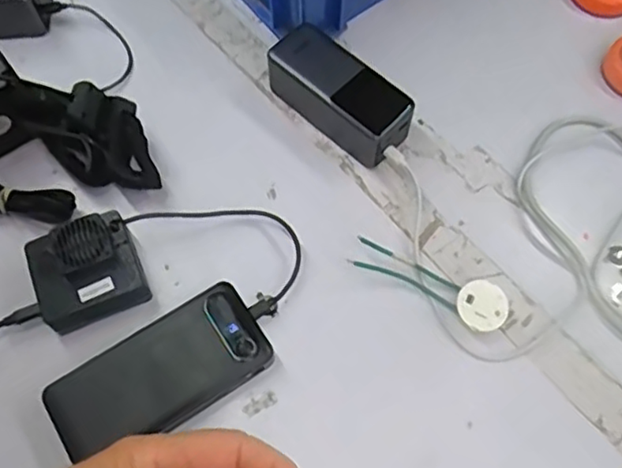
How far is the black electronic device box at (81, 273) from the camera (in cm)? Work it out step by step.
Endpoints: (34, 293), (138, 255)
Real size ≈ 8.5 cm
Size in the image = sqrt((138 - 34)^2 + (293 - 255)^2) = 111 px
Focal length ≈ 630 px
Distance from the camera = focal length * real size / size in the image = 630 * 8.5 / 111 = 48.2 cm
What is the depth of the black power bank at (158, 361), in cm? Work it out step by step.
Endpoints: (59, 437), (255, 320)
Real size ≈ 16.8 cm
Size in the image = sqrt((255 - 59)^2 + (437 - 320)^2) = 228 px
Distance from the camera = focal length * real size / size in the image = 630 * 16.8 / 228 = 46.4 cm
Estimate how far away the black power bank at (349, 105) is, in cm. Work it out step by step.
Endpoints: (275, 43), (403, 142)
Real size ≈ 14.1 cm
Size in the image = sqrt((403 - 275)^2 + (142 - 43)^2) = 162 px
Distance from the camera = focal length * real size / size in the image = 630 * 14.1 / 162 = 54.8 cm
